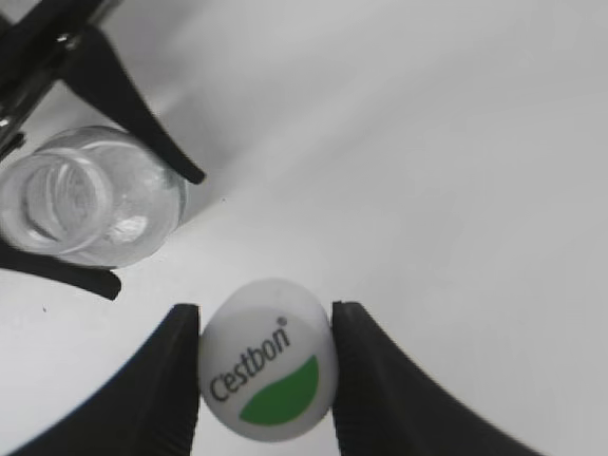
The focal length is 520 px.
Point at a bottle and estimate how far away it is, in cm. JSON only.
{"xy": [91, 206], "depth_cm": 15.2}
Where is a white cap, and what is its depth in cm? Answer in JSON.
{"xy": [268, 360], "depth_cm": 10.6}
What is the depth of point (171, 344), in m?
0.10
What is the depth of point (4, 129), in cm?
20.0
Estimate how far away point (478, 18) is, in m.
0.33
